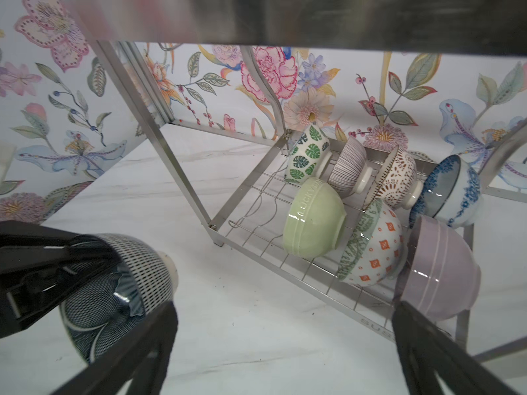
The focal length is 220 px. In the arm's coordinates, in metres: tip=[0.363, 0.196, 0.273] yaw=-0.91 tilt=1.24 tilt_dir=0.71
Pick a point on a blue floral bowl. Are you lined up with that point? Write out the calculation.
Blue floral bowl: at (450, 198)
Spot straight below the gripper: (309, 380)
Offset right in the picture: about 0.196 m
Offset up in the picture: about 0.150 m
Picture right, in the arm's axes = (cos(yaw), sin(yaw)) = (cos(-0.91), sin(-0.91)) = (0.614, -0.790)
Picture up, in the arm's axes = (-sin(yaw), cos(yaw)) = (0.790, 0.614)
Move = offset right * picture right + offset up * picture up = 0.196 * (0.614, -0.790) + 0.150 * (0.790, 0.614) = (0.239, -0.063) m
Target = tip + move = (0.363, 0.196) + (0.239, -0.063) = (0.602, 0.133) m
Distance to move = sqrt(0.239^2 + (-0.063)^2) = 0.247 m
Lined up (within 0.02 m)? 0.247 >= 0.02, so no
